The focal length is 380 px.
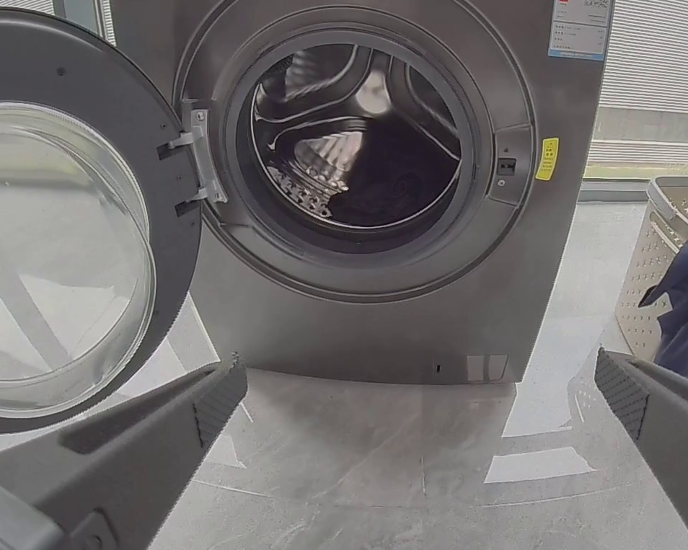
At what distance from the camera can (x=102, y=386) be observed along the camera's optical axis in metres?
0.376

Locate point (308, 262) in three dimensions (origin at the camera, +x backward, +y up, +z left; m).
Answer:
(-0.568, 0.018, 0.053)

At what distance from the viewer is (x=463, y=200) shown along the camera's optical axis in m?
0.451

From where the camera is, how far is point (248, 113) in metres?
0.447

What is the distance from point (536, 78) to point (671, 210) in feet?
1.372

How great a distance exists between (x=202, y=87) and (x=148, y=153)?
104 mm

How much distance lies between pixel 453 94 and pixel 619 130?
111.7 cm

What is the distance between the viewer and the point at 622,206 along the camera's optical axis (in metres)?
1.104

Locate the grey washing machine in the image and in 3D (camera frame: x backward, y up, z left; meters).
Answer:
(572, 167), at (-0.385, 0.119, -0.274)

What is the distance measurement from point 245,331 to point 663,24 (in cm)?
148.9

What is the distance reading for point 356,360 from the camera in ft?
2.307

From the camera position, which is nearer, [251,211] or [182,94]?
[182,94]

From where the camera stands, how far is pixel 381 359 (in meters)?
0.687

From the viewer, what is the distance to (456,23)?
1.016 feet

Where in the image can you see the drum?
(363, 153)

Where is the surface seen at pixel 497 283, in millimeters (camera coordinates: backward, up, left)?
(-526, -19, -221)

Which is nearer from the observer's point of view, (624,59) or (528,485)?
(528,485)

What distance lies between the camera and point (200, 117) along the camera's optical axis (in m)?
0.444

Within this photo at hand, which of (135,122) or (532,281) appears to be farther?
(532,281)
